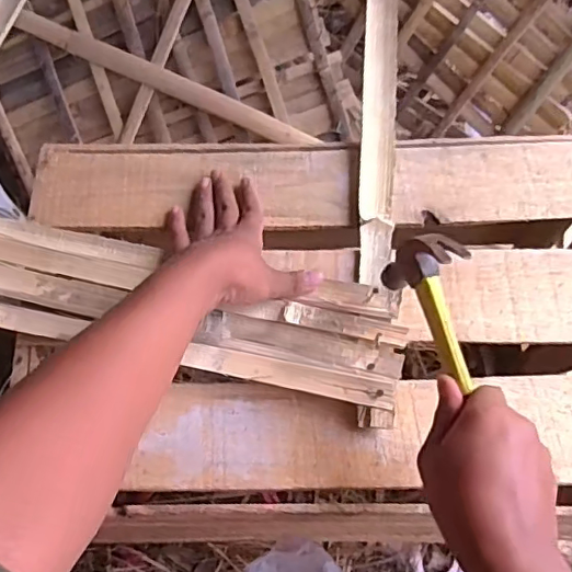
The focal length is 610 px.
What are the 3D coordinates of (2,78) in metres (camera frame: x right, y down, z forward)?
(-0.444, -0.319, 0.932)

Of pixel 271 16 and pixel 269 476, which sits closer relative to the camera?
pixel 269 476

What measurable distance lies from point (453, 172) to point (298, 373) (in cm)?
26.6

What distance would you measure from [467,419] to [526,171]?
321mm

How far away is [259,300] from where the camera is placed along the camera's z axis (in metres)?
0.50

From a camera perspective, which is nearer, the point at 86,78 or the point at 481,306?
the point at 481,306

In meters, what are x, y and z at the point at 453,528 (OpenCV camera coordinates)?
(0.101, 0.151, 0.380)

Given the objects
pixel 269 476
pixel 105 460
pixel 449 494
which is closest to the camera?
pixel 105 460

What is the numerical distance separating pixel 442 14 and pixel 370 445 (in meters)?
0.76

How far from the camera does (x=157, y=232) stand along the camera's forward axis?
1.872ft

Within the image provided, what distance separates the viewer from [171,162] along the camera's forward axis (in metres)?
0.61

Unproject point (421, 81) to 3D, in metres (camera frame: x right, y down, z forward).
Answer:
(0.213, -0.329, 1.060)

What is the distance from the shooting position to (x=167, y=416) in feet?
1.63

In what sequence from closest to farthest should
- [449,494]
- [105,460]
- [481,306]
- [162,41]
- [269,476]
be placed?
[105,460]
[449,494]
[269,476]
[481,306]
[162,41]

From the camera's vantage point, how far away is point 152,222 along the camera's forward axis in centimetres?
58.8

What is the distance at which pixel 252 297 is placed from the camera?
49.1 centimetres

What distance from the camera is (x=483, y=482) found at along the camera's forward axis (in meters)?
0.38

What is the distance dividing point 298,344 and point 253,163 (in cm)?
20.6

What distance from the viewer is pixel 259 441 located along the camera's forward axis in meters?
0.49

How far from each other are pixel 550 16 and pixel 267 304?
69.3 centimetres

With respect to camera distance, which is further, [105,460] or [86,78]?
[86,78]

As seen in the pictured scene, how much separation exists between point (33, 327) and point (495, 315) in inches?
16.18

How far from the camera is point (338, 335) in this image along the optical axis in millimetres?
528
